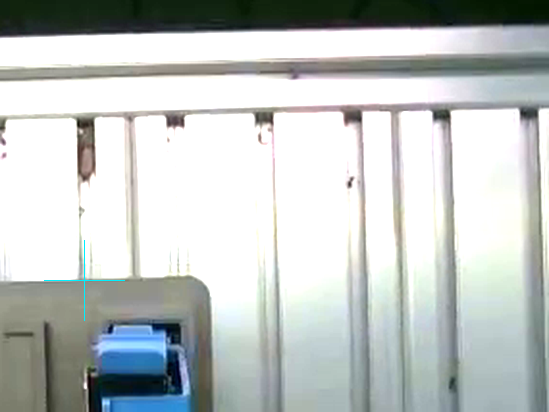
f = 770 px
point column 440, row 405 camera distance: 351 mm
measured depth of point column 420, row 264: 357 mm
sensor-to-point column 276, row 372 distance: 342 mm
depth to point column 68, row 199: 336 mm
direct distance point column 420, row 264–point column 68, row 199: 161 mm
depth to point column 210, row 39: 354 mm
